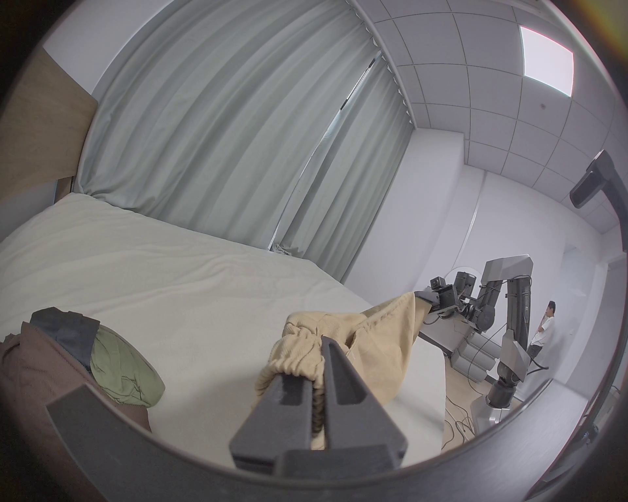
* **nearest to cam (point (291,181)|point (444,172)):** point (291,181)
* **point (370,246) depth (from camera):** 7.4 feet
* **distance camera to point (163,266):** 1.5 feet
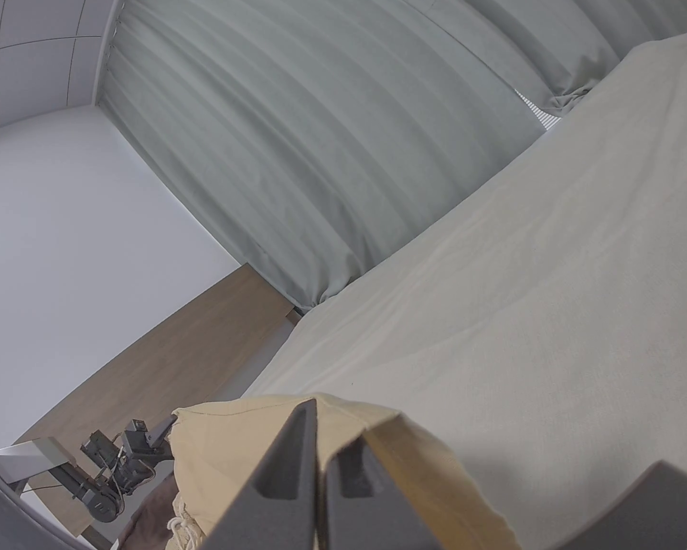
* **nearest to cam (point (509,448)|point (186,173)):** point (509,448)
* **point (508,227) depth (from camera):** 1.4 feet
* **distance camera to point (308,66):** 2.6 feet
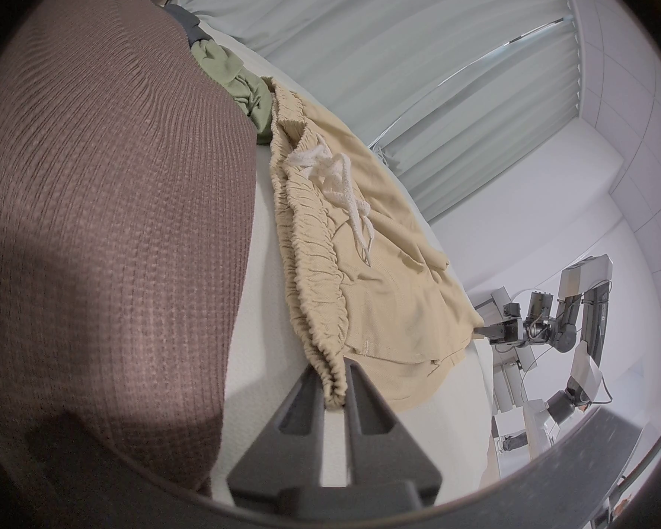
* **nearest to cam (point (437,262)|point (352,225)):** point (352,225)
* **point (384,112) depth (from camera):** 3.3 feet
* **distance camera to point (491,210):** 5.5 feet
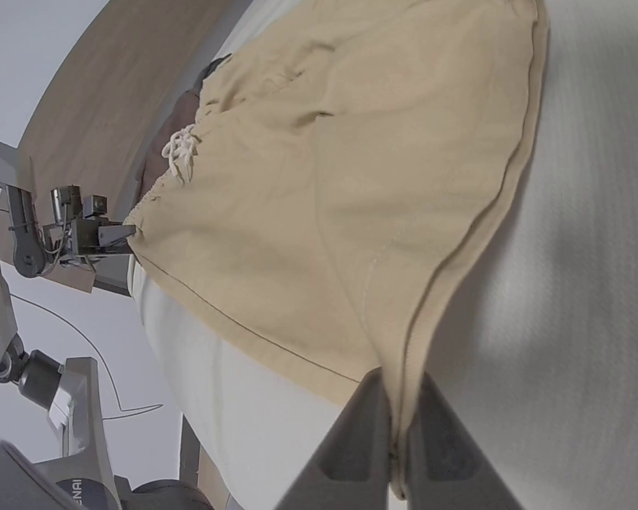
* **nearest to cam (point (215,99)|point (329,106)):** point (329,106)
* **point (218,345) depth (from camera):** 0.8 feet
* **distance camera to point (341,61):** 0.5 feet
